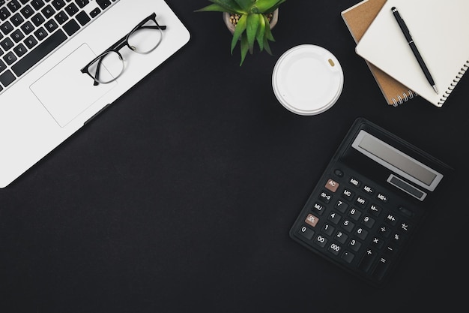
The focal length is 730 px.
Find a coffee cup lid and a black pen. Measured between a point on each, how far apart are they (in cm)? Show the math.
Coffee cup lid: at (307, 79), depth: about 98.9 cm
Black pen: at (413, 47), depth: about 100.4 cm
Offset across the image: about 15.4 cm
Depth offset = 100.4 - 98.9 = 1.5 cm
Distance = sqrt(offset across the image^2 + depth offset^2) = sqrt(15.4^2 + 1.5^2) = 15.5 cm
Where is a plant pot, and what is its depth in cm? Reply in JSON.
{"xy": [233, 26], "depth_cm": 99.7}
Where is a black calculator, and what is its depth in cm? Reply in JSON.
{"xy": [369, 202], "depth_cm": 102.3}
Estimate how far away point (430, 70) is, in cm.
100.6
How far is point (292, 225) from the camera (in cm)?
104.3
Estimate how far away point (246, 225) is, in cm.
106.1
